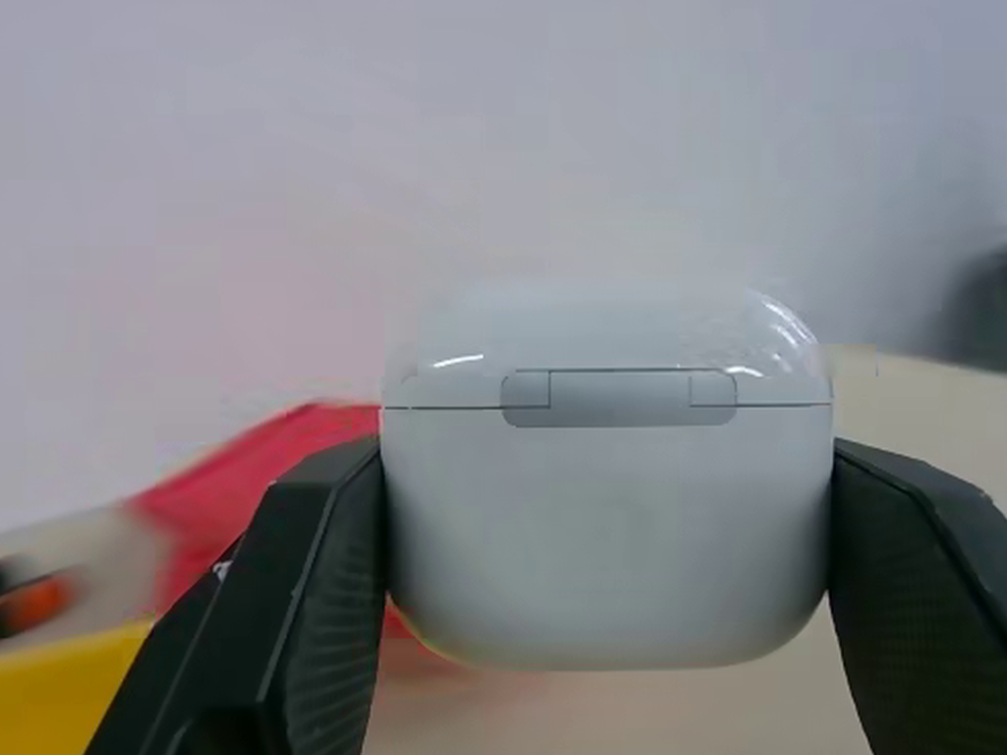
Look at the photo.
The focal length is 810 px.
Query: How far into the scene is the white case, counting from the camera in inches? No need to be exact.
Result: Depth: 3 in.
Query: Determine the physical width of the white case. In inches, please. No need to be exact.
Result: 2 in or so.
